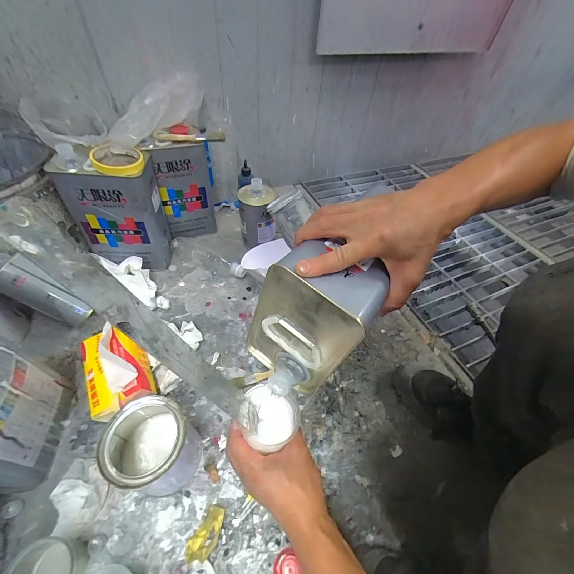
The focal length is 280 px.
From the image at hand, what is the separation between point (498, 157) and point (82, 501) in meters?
0.70

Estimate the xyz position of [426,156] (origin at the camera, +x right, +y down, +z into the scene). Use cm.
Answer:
(58.8, -55.0, 117.2)

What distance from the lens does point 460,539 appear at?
0.42 meters

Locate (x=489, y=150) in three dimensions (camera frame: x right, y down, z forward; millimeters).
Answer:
(216, -146, 296)

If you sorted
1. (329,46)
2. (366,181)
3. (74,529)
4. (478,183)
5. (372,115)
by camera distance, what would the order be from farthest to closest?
(366,181) > (372,115) > (329,46) > (74,529) > (478,183)

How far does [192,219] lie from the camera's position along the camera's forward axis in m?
0.76

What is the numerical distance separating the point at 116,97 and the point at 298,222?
0.51 m

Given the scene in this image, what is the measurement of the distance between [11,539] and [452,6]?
1.36m

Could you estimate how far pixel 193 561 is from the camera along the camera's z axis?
1.250ft

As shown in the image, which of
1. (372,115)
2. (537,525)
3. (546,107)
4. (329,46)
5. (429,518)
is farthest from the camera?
(546,107)

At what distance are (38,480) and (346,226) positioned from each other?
568 millimetres

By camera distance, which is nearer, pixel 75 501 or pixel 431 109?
pixel 75 501

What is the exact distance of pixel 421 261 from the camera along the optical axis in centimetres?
26.1

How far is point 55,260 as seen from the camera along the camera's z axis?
0.17 metres

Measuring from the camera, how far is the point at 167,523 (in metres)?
0.41

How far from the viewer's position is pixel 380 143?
1.02m

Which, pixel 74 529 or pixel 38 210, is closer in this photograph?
pixel 38 210

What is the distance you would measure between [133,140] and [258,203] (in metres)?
0.28

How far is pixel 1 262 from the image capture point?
0.50m

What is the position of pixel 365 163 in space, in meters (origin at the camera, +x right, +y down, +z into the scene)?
(0.310, -0.484, 1.091)

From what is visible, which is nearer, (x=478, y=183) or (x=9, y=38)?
(x=478, y=183)

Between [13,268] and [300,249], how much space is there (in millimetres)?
525

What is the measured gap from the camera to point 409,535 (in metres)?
0.42
